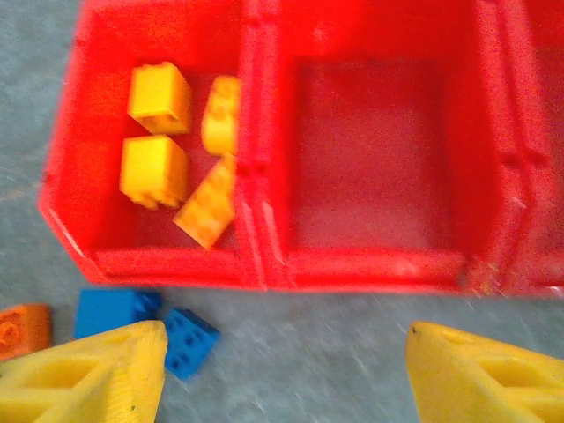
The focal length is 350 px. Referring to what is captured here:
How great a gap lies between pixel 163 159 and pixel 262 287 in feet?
0.359

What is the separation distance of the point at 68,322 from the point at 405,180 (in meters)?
0.263

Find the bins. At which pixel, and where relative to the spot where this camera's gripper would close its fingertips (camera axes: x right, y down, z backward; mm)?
[264, 264], offset (-12, -4, -96)

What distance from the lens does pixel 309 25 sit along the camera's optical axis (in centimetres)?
22.4

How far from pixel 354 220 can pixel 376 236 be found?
18 mm

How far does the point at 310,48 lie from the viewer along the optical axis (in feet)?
0.806

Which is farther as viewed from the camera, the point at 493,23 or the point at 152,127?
the point at 152,127

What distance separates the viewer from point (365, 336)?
0.214m

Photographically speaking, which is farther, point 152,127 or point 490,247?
point 152,127

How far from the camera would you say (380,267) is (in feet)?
0.599

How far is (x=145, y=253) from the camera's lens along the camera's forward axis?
206 millimetres

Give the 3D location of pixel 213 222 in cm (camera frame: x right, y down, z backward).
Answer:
(-5.0, 1.0, -23.8)

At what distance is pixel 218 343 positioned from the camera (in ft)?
0.749

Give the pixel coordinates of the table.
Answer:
[335, 335]

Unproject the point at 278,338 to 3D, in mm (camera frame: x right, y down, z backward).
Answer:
(-4, 84, -222)

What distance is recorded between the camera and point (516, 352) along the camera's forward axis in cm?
7.2

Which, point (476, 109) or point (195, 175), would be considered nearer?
point (476, 109)

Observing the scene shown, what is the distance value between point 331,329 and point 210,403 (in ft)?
0.301

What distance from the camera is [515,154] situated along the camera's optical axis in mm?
148
